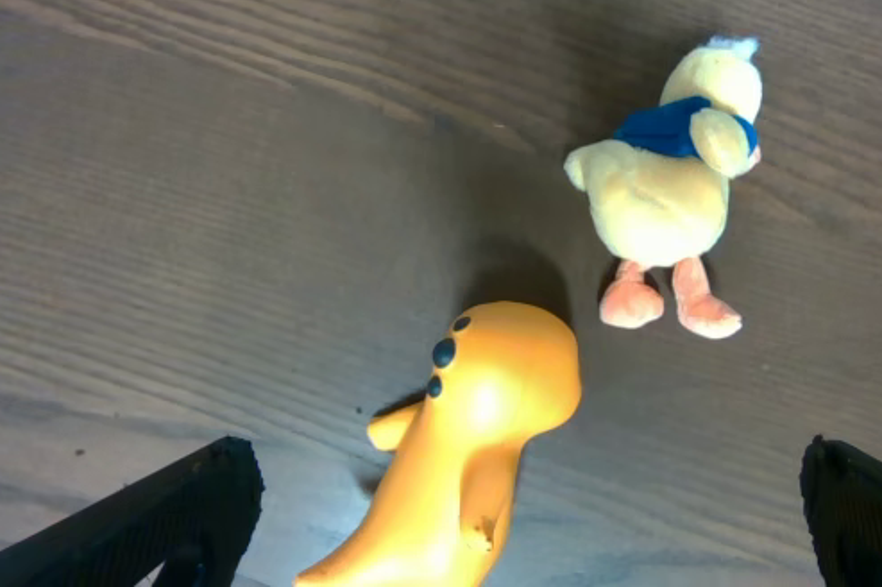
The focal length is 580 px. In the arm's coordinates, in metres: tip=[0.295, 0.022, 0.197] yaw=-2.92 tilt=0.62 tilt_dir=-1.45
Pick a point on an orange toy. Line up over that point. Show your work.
Orange toy: at (503, 391)
Going straight down, the gripper lands at: (496, 403)
Gap right in the picture ≈ 0.003 m
Gap up in the picture ≈ 0.004 m
Picture right, in the arm's axes = (cos(yaw), sin(yaw)) = (cos(-2.92), sin(-2.92)) = (-0.976, -0.220)
Picture up, in the arm's axes = (-sin(yaw), cos(yaw)) = (0.220, -0.976)
Move = gap right · picture right + gap up · picture up = 0.003 · (-0.976, -0.220) + 0.004 · (0.220, -0.976) = (-0.002, -0.005) m
Target = tip + move = (0.295, 0.022) + (-0.002, -0.005) = (0.293, 0.017) m
Distance to move = √((-0.002)² + (-0.005)²) = 0.005 m
Lined up already (within 0.02 m)? 0.005 < 0.02, so yes
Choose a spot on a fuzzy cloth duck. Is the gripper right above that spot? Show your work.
Fuzzy cloth duck: at (653, 174)
Going straight down, the gripper lands at: (496, 403)
Gap right in the picture ≈ 0.067 m
Gap up in the picture ≈ 0.099 m
Picture right, in the arm's axes = (cos(yaw), sin(yaw)) = (cos(-2.92), sin(-2.92)) = (-0.976, -0.220)
Picture up, in the arm's axes = (-sin(yaw), cos(yaw)) = (0.220, -0.976)
Move = gap right · picture right + gap up · picture up = 0.067 · (-0.976, -0.220) + 0.099 · (0.220, -0.976) = (-0.044, -0.111) m
Target = tip + move = (0.295, 0.022) + (-0.044, -0.111) = (0.251, -0.089) m
Distance to move = √((-0.044)² + (-0.111)²) = 0.119 m
Lined up (within 0.02 m)? 0.119 ≥ 0.02, so no
